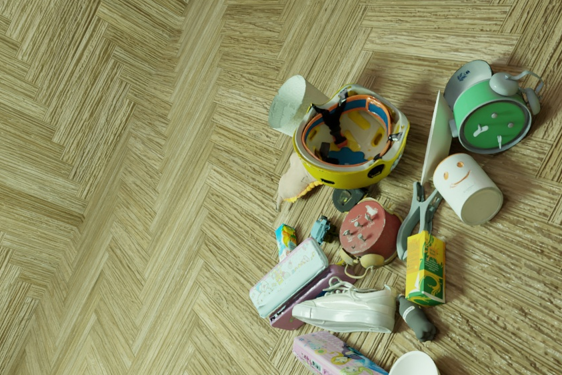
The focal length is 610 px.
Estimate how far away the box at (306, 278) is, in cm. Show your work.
Edge pixels: (260, 317), (327, 258)
True span: about 18.2 cm
Span in pixels = sqrt((327 - 260)^2 + (317 - 258)^2) = 89 px
Distance = focal length * true span / span in pixels = 610 * 18.2 / 89 = 124.7 cm
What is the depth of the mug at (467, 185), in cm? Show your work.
Edge pixels: (442, 160), (492, 218)
True span: about 13.0 cm
Span in pixels = sqrt((492 - 442)^2 + (218 - 160)^2) = 77 px
Distance = focal length * true span / span in pixels = 610 * 13.0 / 77 = 103.0 cm
